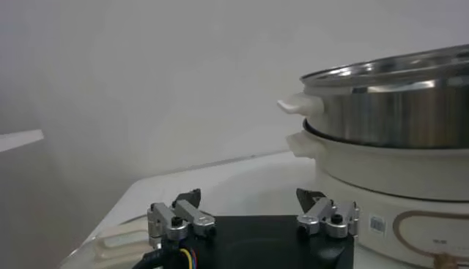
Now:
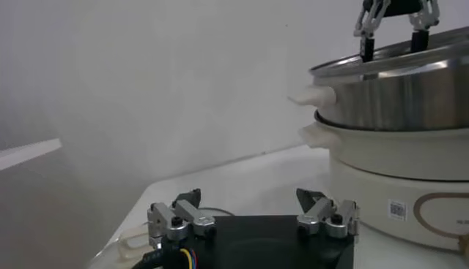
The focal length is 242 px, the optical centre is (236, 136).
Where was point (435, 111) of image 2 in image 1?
[420, 130]
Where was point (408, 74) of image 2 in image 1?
[396, 91]
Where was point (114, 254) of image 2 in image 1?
[89, 253]
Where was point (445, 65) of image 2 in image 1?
[432, 85]
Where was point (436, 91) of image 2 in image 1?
[422, 110]
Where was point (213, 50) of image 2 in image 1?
[207, 50]
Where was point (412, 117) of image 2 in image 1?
[397, 134]
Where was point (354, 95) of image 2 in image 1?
[342, 107]
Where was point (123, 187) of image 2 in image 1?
[106, 183]
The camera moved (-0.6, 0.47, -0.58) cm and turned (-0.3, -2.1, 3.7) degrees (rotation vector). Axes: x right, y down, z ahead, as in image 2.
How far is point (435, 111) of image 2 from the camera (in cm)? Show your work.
Match in image 1: (420, 130)
Lens distortion: small
With the camera's turn undone = (420, 130) rotated by (0.3, 2.1, -3.7) degrees = (434, 116)
Parallax in y = 116 - 111 = 5 px, too small to triangulate
Estimated depth ≈ 21.1 cm
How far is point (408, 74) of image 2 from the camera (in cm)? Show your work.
Match in image 1: (396, 91)
Lens distortion: small
With the camera's turn undone = (396, 91) rotated by (0.3, 2.1, -3.7) degrees = (406, 78)
Parallax in y = 78 - 74 = 4 px, too small to triangulate
Estimated depth ≈ 21.4 cm
